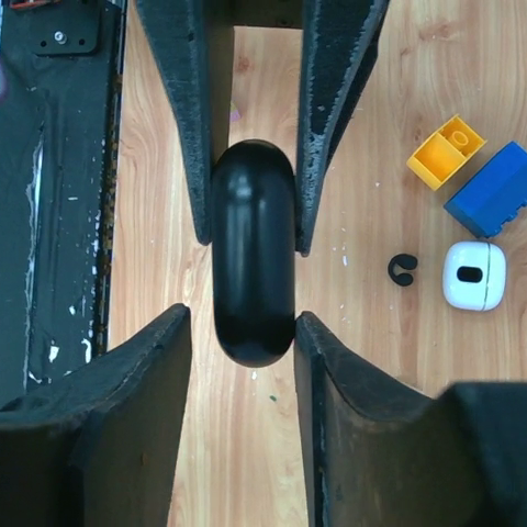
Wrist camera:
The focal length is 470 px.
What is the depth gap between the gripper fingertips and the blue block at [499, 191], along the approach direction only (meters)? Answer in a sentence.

Counting only the direction the gripper points, the blue block at [499, 191] is ahead of the jaw tips by 0.185 meters.

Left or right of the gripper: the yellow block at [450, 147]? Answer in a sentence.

To bring the tool in line with the yellow block at [450, 147], nudge it right.

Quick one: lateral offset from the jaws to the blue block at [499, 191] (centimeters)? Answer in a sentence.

The side offset from the fingertips to the blue block at [499, 191] works out to 18.5 centimeters to the right.

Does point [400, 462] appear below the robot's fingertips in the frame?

Yes.

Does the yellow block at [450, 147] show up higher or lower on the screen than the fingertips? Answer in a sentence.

In the image, the yellow block at [450, 147] appears higher than the fingertips.

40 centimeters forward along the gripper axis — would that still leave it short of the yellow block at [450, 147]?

No.

